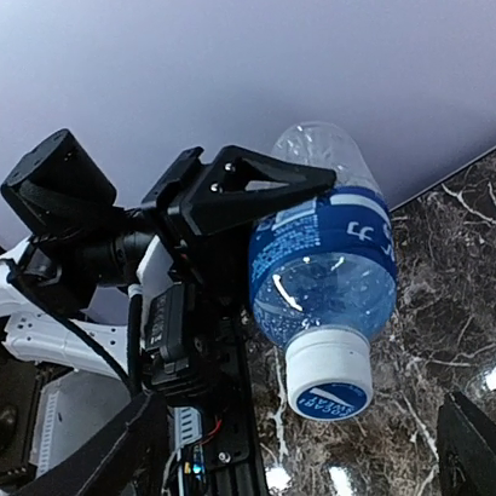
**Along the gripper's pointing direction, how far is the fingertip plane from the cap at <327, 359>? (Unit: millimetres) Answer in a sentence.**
Along where the gripper points, the separation between its tips and the cap at <327, 359> is 34 mm.

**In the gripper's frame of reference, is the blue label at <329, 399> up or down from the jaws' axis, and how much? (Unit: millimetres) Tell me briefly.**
Move the gripper 28 mm down.

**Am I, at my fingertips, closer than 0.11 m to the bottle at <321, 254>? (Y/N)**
Y

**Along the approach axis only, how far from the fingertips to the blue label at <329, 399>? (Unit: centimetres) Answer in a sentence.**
Along the gripper's pointing direction, the blue label at <329, 399> lies ahead of the fingertips by 2.7 cm.

